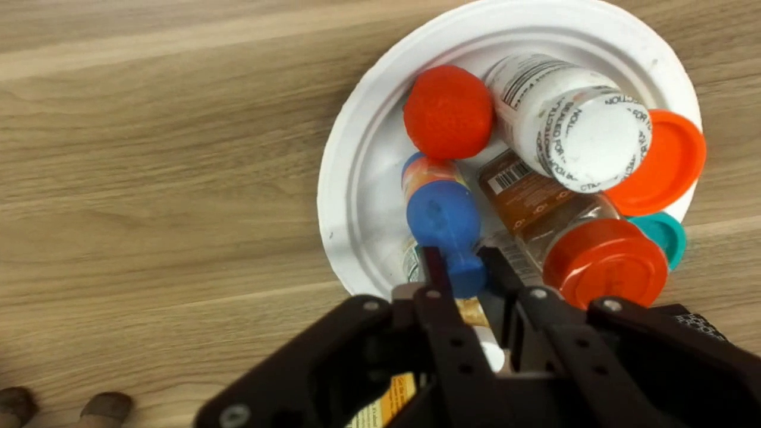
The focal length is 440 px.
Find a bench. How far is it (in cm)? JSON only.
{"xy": [179, 197], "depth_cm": 25.5}
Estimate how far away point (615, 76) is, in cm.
22.7
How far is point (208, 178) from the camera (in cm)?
25.0
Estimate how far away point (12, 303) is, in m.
0.28
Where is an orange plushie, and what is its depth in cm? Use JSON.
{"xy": [449, 112], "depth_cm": 19.7}
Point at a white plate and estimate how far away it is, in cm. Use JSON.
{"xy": [337, 197], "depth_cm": 23.9}
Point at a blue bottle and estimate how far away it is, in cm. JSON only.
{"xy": [443, 214], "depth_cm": 18.1}
